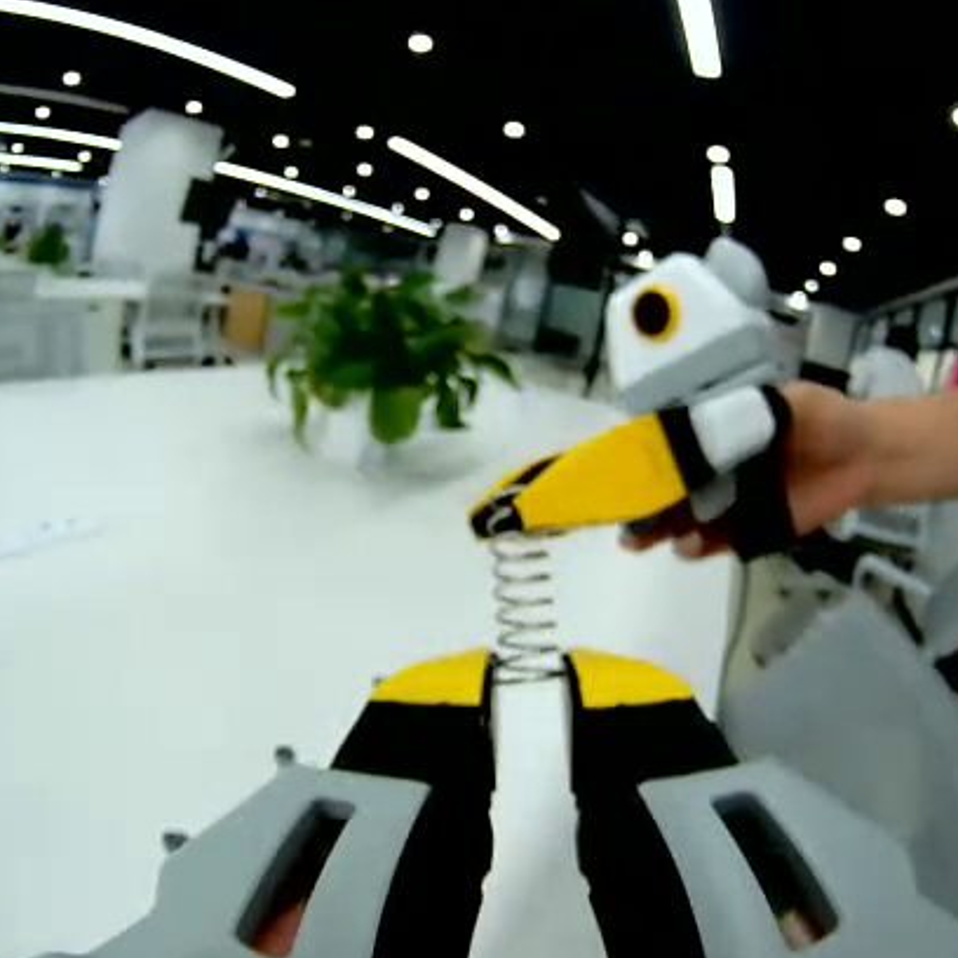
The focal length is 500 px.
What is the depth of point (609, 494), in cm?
12.3
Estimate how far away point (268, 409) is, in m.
0.879
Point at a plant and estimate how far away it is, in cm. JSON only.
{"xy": [395, 346], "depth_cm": 64.2}
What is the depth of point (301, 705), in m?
0.276
